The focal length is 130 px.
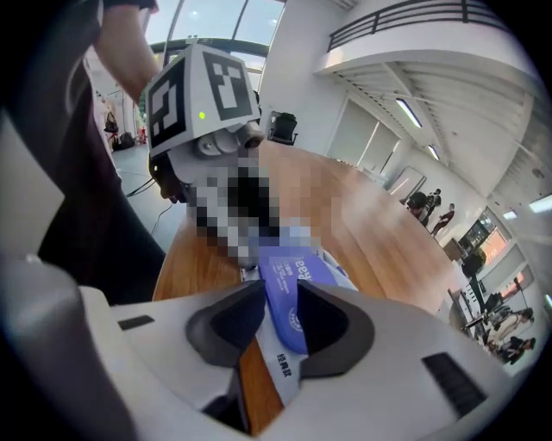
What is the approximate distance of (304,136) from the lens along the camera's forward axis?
3358 mm

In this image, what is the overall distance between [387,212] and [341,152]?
171.16 inches

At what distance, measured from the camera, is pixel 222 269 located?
5.37 inches

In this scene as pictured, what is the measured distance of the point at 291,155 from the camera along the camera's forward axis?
0.592 m

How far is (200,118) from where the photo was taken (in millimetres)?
61

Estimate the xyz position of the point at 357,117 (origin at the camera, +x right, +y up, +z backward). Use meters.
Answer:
(2.492, 3.088, -3.045)

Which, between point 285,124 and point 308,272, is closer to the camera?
point 308,272

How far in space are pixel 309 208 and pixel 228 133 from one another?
21.7 centimetres

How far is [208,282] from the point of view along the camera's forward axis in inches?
4.74

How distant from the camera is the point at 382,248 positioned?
0.807 ft

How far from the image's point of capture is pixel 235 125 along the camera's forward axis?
98mm

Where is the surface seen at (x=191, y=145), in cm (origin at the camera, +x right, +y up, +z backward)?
(-6.8, 5.6, -8.4)

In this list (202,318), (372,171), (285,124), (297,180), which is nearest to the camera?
(202,318)

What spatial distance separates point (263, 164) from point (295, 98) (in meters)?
3.685

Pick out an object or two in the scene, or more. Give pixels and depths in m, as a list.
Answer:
- lid (285, 288): 0.120 m

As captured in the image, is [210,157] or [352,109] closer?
[210,157]

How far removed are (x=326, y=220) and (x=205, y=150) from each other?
0.244m

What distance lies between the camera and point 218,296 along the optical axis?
70 millimetres
